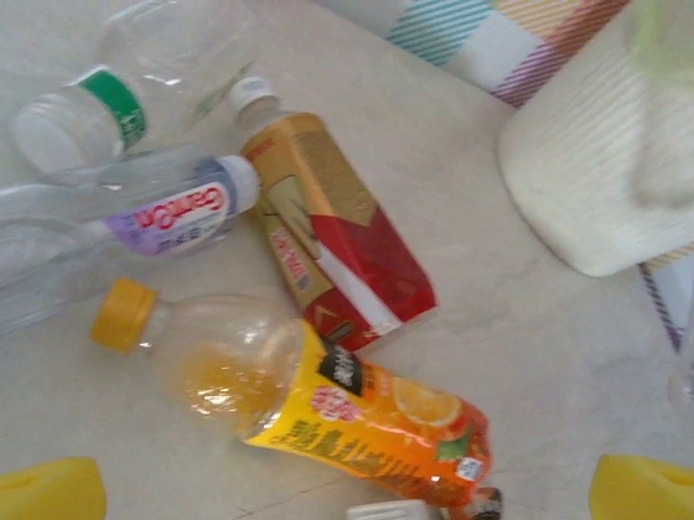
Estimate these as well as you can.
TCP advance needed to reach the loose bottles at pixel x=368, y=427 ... 4.3 inches.
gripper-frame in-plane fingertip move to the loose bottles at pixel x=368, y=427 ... Right: 0.5 inches, then down: 3.2 inches.
